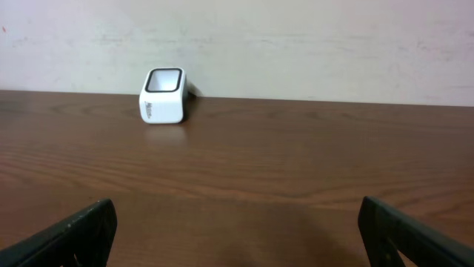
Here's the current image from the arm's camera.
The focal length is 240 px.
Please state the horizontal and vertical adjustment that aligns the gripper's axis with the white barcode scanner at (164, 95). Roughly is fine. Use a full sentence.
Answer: To center the white barcode scanner at (164, 95) on the tool axis, the gripper moves 14 centimetres to the left and 6 centimetres down.
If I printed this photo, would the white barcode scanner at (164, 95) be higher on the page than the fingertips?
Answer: Yes.
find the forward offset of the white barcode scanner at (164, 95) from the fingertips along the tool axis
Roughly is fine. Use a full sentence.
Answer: The gripper's remaining advance to be level with the white barcode scanner at (164, 95) is 39 centimetres.
